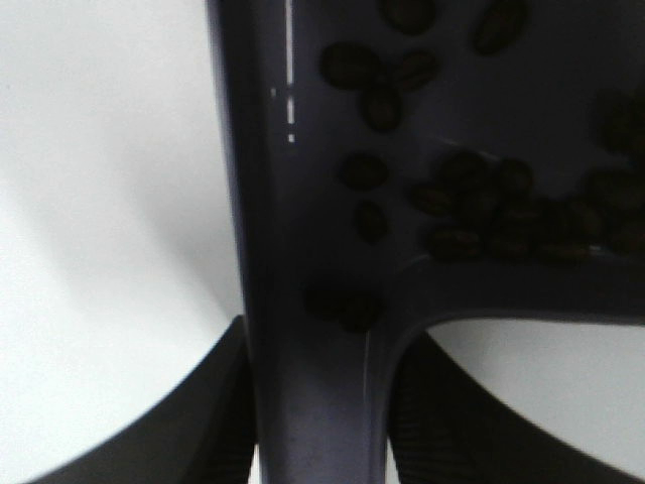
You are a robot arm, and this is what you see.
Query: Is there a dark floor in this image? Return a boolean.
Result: False
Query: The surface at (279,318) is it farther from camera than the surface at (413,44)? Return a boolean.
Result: True
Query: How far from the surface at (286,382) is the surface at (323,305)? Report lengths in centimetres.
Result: ~2.6 centimeters
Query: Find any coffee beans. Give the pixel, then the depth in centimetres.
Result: (474,202), 11.3 centimeters
